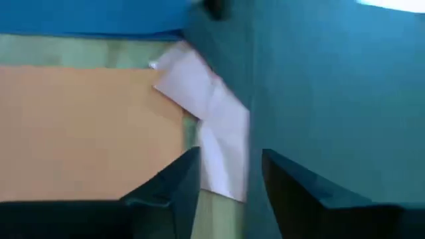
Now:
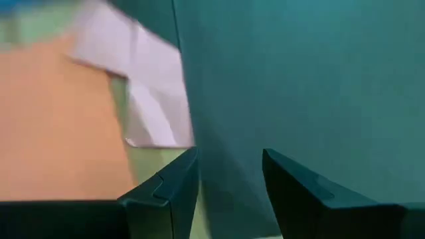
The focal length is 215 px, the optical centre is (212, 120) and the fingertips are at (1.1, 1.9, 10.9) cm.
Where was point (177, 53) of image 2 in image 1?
[246, 112]
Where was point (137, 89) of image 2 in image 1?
[205, 131]
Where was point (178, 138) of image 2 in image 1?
[232, 188]
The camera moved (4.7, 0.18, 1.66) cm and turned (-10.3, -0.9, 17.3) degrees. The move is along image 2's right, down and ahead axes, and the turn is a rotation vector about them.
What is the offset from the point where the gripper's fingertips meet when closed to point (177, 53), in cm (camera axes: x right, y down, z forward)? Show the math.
In image 1: (246, 112)
Lens distortion: small
With the camera's turn undone = (246, 112) rotated by (10.3, 0.9, -17.3) degrees = (240, 62)
Parallax in x = 240 - 177 = 63 px
Pixels from centre = 240 - 212 = 28 px
Depth = (focal length * move right - pixels from centre * move ahead) / parallax = (215 * 4.7 - 28 * 1.66) / 63 = (1010.5 - 46.48) / 63 = 964.02 / 63 = 15.3 cm
Right of the camera = (x - centre x) * depth / focal length = (177 - 212) * 15.3 / 215 = -2.5 cm
Down from the camera = (y - centre y) * depth / focal length = (53 - 120) * 15.3 / 215 = -4.8 cm
From the fingertips = (right, down, depth) - fingertips = (-2.5, -4.8, 15.3) - (1.1, 1.9, 10.9) = (-3.6, -6.7, 4.4) cm
Between the fingers? no
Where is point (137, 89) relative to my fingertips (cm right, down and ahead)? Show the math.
In image 1: (205, 131)
Lens distortion: small
With the camera's turn undone = (205, 131) rotated by (10.3, 0.9, -17.3) degrees = (206, 94)
Parallax in x = 206 - 137 = 69 px
Pixels from centre = 206 - 212 = -6 px
Depth = (focal length * move right - pixels from centre * move ahead) / parallax = (215 * 4.7 - (-6) * 1.66) / 69 = (1010.5 - (-9.96)) / 69 = 1020.46 / 69 = 14.8 cm
Right of the camera = (x - centre x) * depth / focal length = (137 - 212) * 14.8 / 215 = -5.2 cm
Down from the camera = (y - centre y) * depth / focal length = (89 - 120) * 14.8 / 215 = -2.1 cm
From the fingertips = (right, down, depth) - fingertips = (-5.2, -2.1, 14.8) - (1.1, 1.9, 10.9) = (-6.3, -4.0, 3.9) cm
Between the fingers? no
